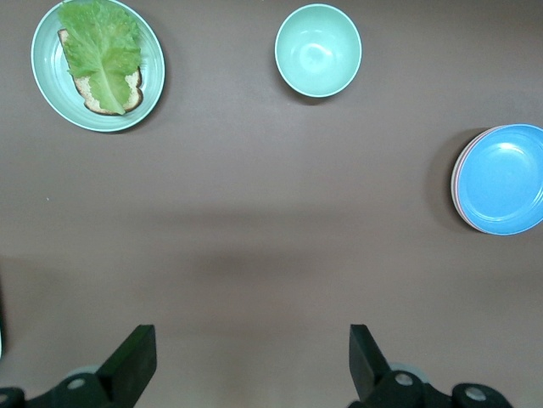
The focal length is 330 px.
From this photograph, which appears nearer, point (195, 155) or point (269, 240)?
point (195, 155)

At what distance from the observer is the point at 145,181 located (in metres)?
0.567

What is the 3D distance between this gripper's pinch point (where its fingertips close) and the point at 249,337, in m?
0.508

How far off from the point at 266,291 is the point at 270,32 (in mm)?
453

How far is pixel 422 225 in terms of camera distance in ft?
2.028

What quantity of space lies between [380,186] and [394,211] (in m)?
0.055

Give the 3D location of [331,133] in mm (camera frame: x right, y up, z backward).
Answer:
(100, 129, -575)

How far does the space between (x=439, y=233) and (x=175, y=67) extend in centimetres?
56.1

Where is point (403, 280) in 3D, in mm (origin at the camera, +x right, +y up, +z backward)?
(251, -142, -636)

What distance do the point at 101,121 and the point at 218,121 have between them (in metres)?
0.190

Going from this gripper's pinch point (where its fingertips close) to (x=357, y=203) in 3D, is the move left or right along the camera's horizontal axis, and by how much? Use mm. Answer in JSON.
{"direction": "right", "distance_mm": 163}

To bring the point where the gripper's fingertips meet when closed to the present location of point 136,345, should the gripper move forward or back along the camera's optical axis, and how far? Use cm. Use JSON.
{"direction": "back", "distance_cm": 3.5}

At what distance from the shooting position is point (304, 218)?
1.965ft

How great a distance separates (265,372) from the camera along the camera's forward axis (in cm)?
65.1

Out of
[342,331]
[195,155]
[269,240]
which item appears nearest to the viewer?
[195,155]

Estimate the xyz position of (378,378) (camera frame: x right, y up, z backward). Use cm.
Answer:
(3.6, -5.8, -11.2)

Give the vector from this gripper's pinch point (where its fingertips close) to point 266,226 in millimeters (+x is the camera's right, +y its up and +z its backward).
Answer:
(-3, 28, -432)

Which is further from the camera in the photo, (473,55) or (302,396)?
(302,396)

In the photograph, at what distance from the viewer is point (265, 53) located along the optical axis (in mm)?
544

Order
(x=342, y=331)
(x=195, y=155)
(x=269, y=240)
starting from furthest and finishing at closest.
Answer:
1. (x=342, y=331)
2. (x=269, y=240)
3. (x=195, y=155)

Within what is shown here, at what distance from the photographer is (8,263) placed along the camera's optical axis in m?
0.577

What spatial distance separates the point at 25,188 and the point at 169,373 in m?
0.426

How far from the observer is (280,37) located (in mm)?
502

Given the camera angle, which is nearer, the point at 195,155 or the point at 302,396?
the point at 195,155

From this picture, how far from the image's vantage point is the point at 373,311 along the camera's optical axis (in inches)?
25.32

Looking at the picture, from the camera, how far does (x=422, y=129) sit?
0.585 m

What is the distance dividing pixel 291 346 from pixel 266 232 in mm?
236
